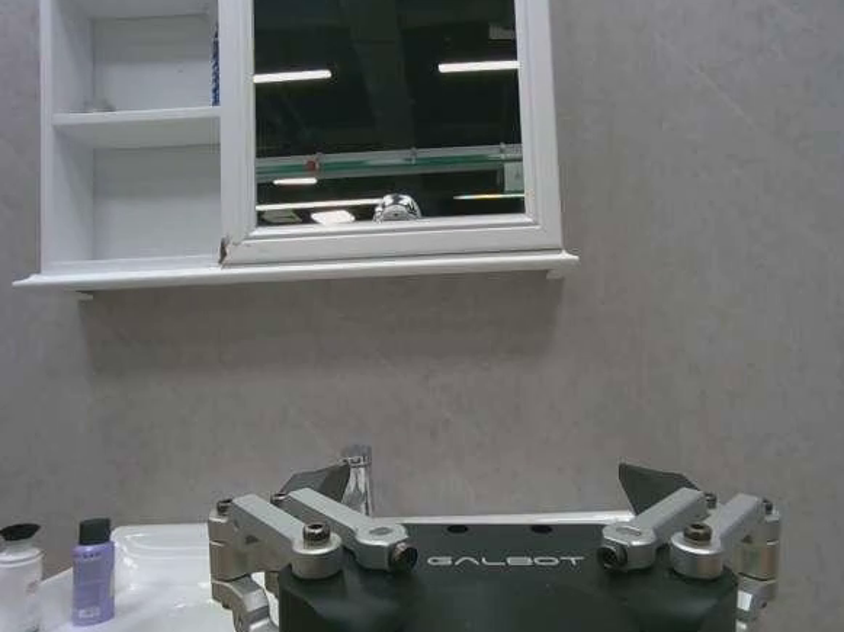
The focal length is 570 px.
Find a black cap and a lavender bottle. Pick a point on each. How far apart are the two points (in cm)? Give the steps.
Black cap: pixel (95, 529), depth ≈ 68.5 cm
Lavender bottle: pixel (92, 608), depth ≈ 67.8 cm
Gap in the image plane ≈ 9.3 cm
Depth gap = 68.5 − 67.8 = 0.7 cm
Distance = √(gap in the image plane² + depth gap²) = √(9.3² + 0.7²) = 9.3 cm
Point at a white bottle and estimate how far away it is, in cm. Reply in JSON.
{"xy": [23, 605], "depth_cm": 56.7}
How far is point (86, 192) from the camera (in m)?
0.886
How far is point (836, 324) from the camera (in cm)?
85.4
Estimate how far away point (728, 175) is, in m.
0.870
